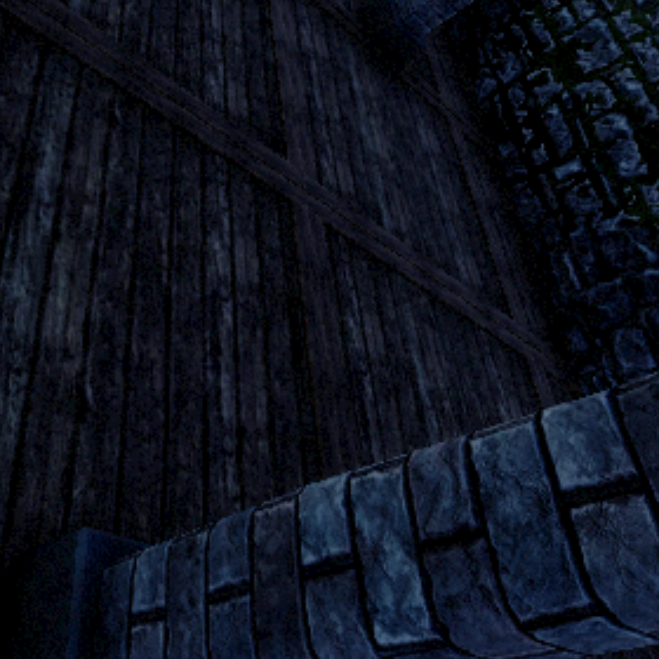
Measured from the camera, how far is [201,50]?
4.85 m

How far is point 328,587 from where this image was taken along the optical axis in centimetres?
180

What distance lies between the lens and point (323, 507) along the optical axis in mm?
1884

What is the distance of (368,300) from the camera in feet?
17.2

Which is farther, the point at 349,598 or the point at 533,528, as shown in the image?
the point at 349,598

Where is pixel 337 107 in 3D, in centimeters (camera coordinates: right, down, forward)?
(7, -189, 628)

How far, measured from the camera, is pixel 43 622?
229cm

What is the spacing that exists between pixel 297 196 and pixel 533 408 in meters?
2.89

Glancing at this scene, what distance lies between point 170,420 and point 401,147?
450 cm

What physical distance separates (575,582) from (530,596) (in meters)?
0.09

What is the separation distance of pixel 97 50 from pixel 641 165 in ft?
20.9

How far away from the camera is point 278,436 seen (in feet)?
12.8

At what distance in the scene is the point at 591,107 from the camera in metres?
8.96

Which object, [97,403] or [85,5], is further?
[85,5]

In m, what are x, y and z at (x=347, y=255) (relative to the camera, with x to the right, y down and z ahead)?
(0.10, -0.53, 5.28)

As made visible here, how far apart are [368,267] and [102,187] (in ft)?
7.78

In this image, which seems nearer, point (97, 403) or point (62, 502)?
point (62, 502)

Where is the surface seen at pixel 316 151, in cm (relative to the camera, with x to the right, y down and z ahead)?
(-10, -134, 560)

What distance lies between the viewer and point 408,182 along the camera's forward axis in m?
6.80

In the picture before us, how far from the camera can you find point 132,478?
10.0 feet

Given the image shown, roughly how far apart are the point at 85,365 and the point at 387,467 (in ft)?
5.44

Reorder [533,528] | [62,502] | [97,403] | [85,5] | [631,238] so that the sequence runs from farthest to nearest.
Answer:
[631,238]
[85,5]
[97,403]
[62,502]
[533,528]

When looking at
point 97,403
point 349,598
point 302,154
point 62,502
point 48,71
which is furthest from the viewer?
point 302,154
